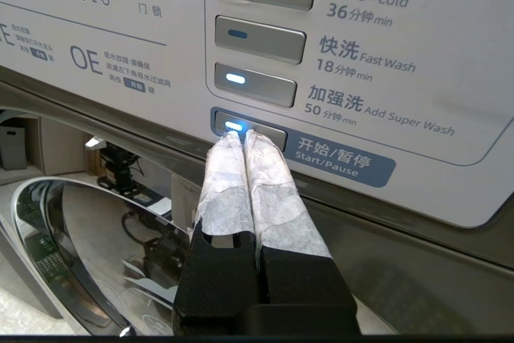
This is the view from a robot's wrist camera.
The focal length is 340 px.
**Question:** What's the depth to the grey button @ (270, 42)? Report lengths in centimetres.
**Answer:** Estimated at 12.4 cm.

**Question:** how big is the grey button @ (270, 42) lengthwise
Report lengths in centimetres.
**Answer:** Approximately 3.5 cm.

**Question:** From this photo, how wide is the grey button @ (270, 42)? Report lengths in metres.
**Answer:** Probably around 0.011 m.

